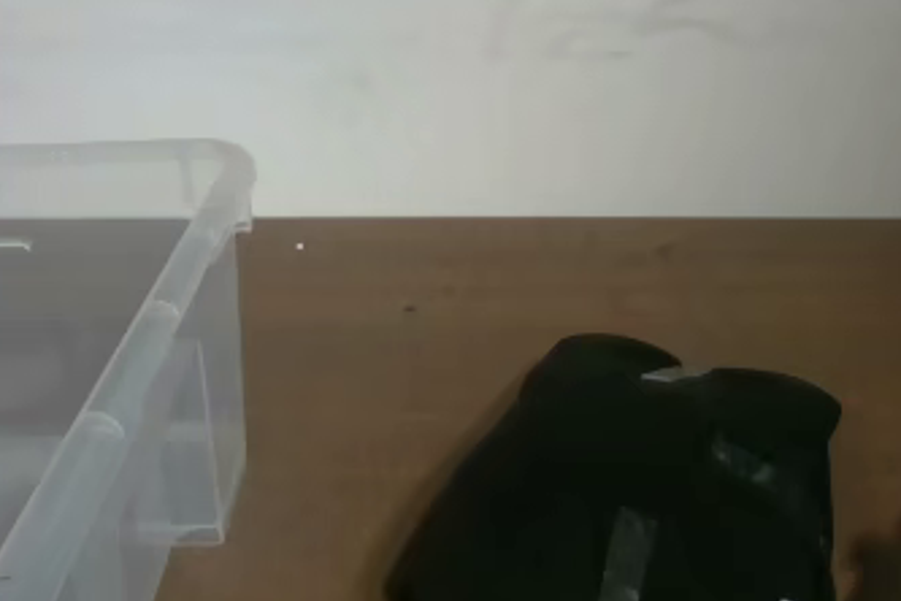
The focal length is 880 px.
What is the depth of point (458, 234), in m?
0.607
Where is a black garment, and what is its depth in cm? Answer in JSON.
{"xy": [637, 456], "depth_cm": 30.7}
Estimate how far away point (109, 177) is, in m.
0.349
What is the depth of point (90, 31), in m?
0.582
